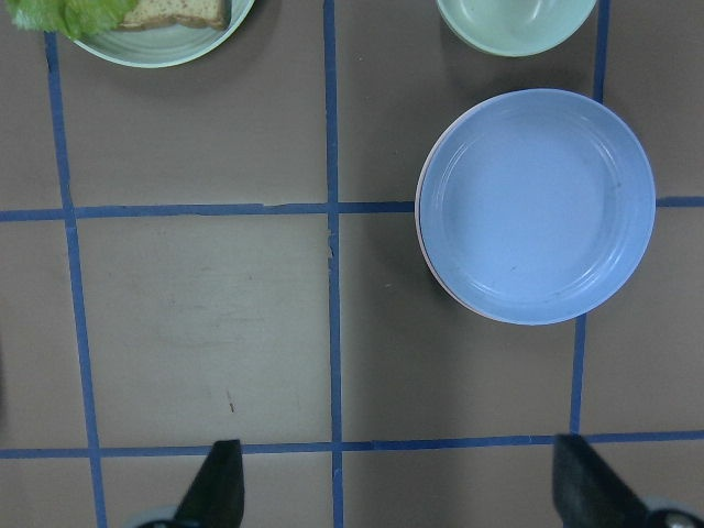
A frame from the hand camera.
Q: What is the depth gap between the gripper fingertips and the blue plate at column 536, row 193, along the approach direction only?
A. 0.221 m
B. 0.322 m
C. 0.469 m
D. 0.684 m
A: B
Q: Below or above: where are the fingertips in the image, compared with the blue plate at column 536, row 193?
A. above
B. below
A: B
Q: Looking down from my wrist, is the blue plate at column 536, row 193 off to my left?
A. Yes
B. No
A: B
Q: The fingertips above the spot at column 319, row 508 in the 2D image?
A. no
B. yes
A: B
